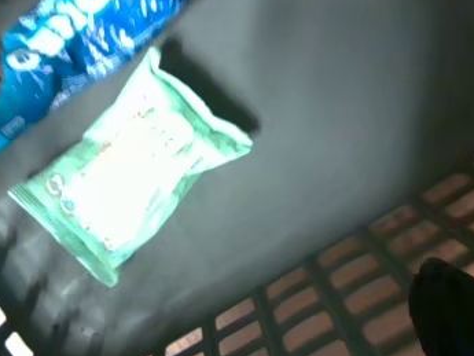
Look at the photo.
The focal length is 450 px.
Operator: Tell me the along-axis distance from the gripper's tips to the packet located at (105,194).
Robot: 0.14 m.
Operator: Q: lateral offset of the packet located at (105,194) from the end effector's fingertips.
Robot: 0.05 m left.
